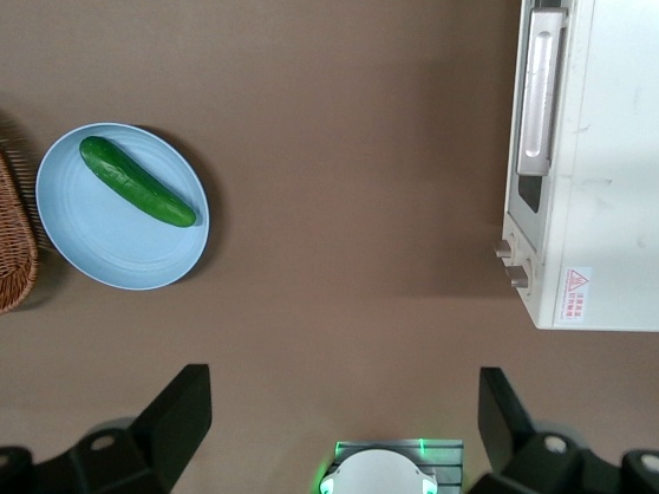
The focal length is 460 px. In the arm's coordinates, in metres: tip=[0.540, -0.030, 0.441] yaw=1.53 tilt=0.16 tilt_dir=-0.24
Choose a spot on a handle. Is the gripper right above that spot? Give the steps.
Handle: pixel (548, 20)
Going straight down, the gripper lands at: (386, 155)
Offset right in the picture ~ 0.134 m
Offset up in the picture ~ 0.137 m
Picture right, in the arm's axes = (cos(yaw), sin(yaw)) = (cos(1.53), sin(1.53)) = (0.041, 0.999)
Picture up, in the arm's axes = (-sin(yaw), cos(yaw)) = (-0.999, 0.041)
Move = offset right * picture right + offset up * picture up = 0.134 * (0.041, 0.999) + 0.137 * (-0.999, 0.041) = (-0.131, 0.139) m
Target = tip + move = (0.540, -0.030) + (-0.131, 0.139) = (0.409, 0.109) m
Distance to move = sqrt((-0.131)**2 + 0.139**2) = 0.191 m
Lined up (within 0.02 m)? 0.191 >= 0.02, so no
